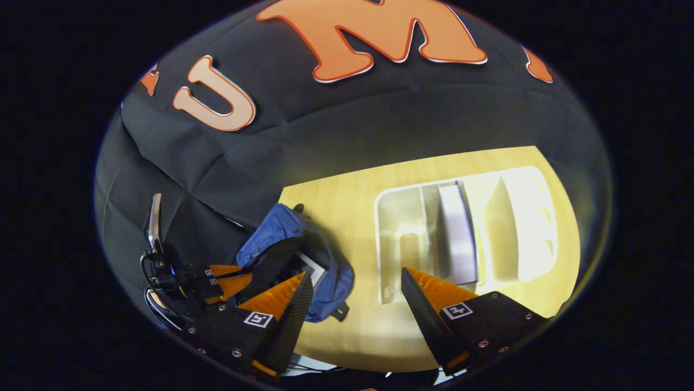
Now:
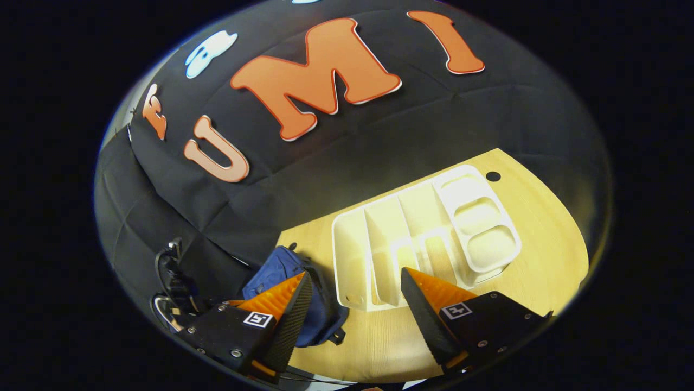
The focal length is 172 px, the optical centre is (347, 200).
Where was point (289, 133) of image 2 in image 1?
[327, 74]
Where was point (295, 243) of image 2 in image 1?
[301, 204]
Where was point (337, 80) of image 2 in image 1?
[416, 30]
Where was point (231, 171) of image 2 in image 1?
[230, 119]
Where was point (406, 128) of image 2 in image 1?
[471, 102]
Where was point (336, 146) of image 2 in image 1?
[385, 99]
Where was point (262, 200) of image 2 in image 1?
[267, 153]
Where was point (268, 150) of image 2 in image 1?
[288, 92]
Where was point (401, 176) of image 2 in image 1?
[441, 147]
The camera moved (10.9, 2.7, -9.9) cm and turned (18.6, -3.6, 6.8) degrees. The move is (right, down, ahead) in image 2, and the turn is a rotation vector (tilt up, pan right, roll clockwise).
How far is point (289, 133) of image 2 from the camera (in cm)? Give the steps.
In image 1: (327, 74)
Lens distortion: too large to triangulate
Depth by eye ≈ 41.2 cm
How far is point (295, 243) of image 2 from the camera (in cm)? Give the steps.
In image 1: (301, 204)
Lens distortion: too large to triangulate
Depth by eye ≈ 73.6 cm
